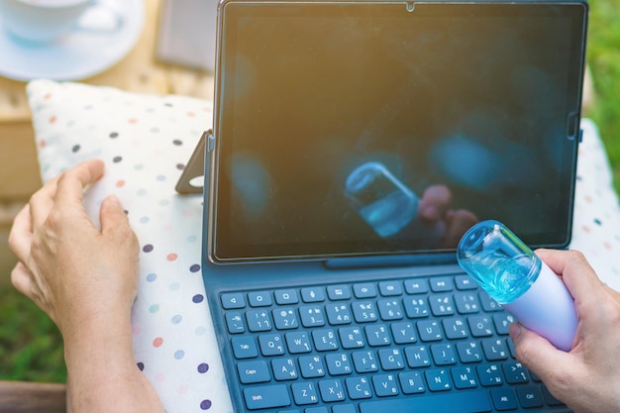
What's the overall length of the shift key at x=266, y=396 (millimetres)?
=> 29 millimeters
how wide the hand sanitizer bottle at x=519, y=281 is (millimetres)?
=> 37 millimeters
